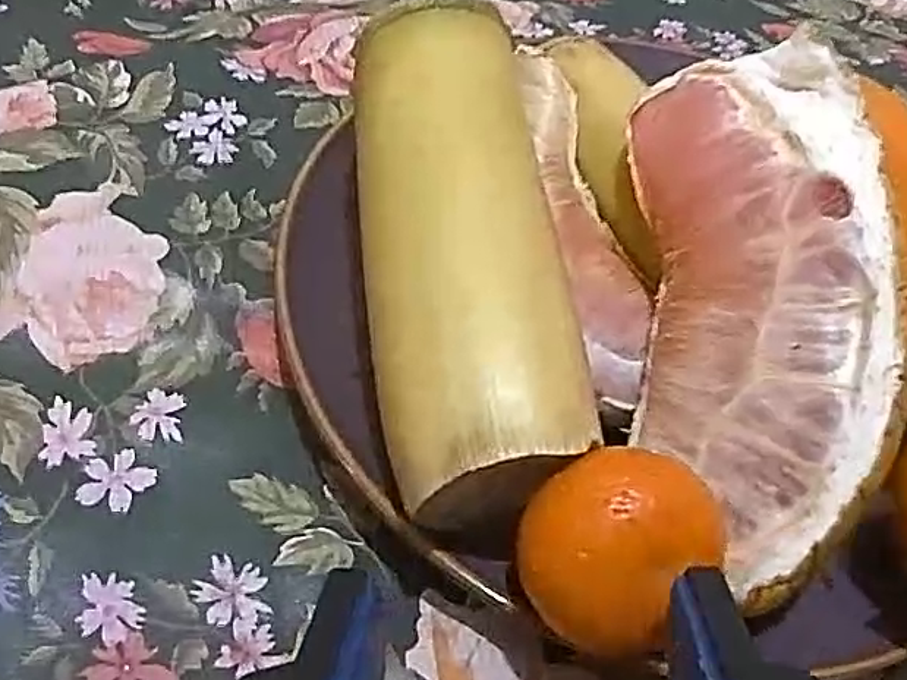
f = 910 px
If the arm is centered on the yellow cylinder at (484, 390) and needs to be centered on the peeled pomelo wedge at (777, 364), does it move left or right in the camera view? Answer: right
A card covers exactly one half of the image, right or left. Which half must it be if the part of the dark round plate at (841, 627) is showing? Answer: left
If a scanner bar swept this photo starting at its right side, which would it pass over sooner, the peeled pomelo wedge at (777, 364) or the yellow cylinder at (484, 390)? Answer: the peeled pomelo wedge
